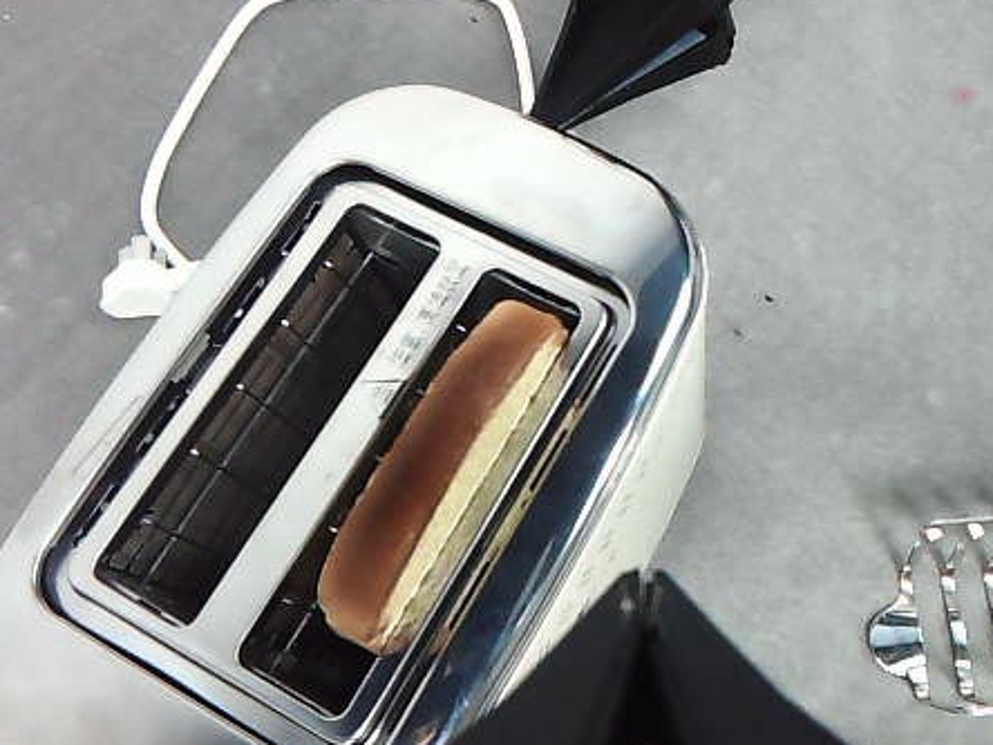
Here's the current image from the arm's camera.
### Estimate the actual length of the bread. Round it.
11 centimeters

### What's the 3D distance the toaster seen at column 150, row 656 to the bread seen at column 430, row 493? Round it.
10 centimeters

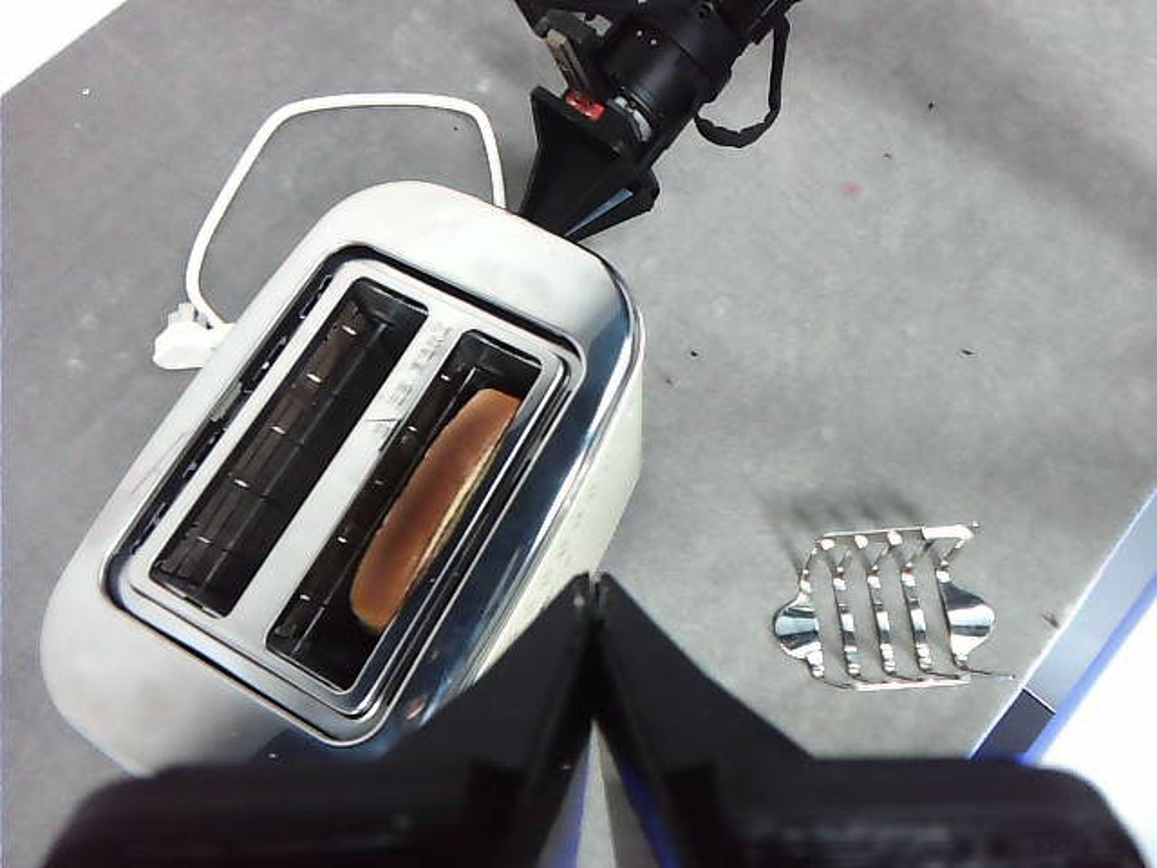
### What's the 3D distance the toaster seen at column 203, row 637 to the bread seen at column 423, row 516? Round it.
9 centimeters

